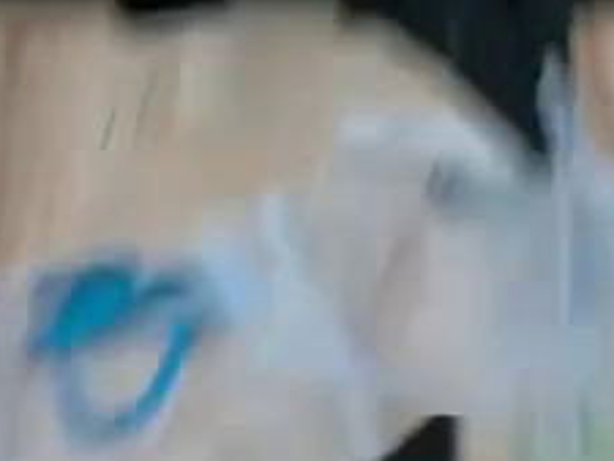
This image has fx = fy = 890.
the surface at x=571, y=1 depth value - 19.9 cm
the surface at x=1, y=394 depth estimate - 36.0 cm
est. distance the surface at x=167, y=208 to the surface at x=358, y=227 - 8.6 cm
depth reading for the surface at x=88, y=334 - 37.6 cm
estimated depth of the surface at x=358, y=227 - 41.2 cm
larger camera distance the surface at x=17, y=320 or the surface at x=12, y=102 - the surface at x=12, y=102
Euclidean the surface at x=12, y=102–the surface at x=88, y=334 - 14.4 cm
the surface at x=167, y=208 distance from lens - 41.8 cm
